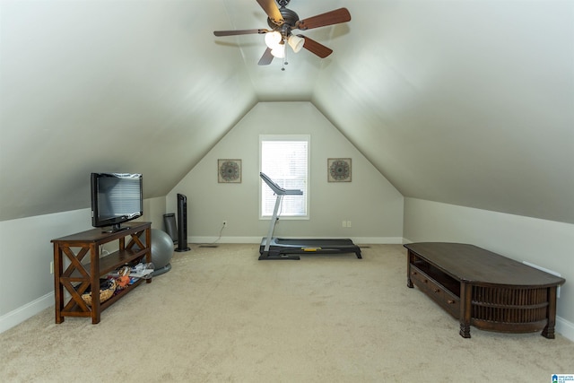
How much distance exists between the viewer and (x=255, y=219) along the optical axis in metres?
5.67

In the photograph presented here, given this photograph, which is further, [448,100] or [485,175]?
[485,175]

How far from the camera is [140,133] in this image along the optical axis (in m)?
3.07

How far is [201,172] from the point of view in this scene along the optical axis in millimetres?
5652

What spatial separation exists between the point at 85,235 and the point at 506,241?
4274mm

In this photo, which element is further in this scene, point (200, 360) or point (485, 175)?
point (485, 175)

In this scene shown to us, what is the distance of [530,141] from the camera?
6.49ft

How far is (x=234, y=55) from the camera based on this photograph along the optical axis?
3354 mm

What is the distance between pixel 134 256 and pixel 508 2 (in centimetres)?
368

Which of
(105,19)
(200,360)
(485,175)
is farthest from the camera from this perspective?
(485,175)

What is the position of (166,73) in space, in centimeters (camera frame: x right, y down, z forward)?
(-108, -106, 259)

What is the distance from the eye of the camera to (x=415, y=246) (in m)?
3.37

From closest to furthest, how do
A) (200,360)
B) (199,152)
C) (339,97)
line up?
(200,360), (339,97), (199,152)

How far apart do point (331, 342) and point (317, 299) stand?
82cm

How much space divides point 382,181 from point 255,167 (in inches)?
98.4

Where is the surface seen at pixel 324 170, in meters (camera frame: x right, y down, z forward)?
(0.73, -0.40, 5.65)

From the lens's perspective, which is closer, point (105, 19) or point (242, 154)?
point (105, 19)

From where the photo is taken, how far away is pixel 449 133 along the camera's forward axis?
2.64 meters

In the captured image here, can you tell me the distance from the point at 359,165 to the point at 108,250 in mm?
4367

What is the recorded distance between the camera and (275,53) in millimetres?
2373

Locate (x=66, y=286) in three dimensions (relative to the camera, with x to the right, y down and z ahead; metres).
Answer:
(-1.92, 0.83, 2.52)

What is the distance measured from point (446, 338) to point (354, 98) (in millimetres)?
2773

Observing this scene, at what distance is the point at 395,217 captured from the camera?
5656 millimetres
